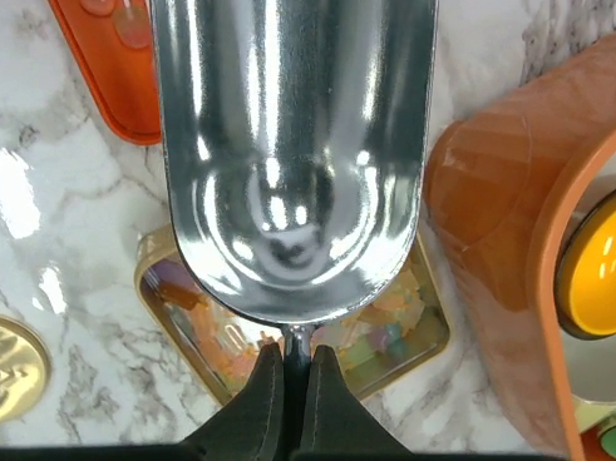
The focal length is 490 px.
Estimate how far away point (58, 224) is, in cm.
31.9
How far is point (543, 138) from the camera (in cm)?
26.7
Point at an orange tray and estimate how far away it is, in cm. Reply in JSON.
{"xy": [117, 72], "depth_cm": 29.1}
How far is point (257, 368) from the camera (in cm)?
12.0
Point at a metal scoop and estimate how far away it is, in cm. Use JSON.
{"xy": [292, 90], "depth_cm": 9.7}
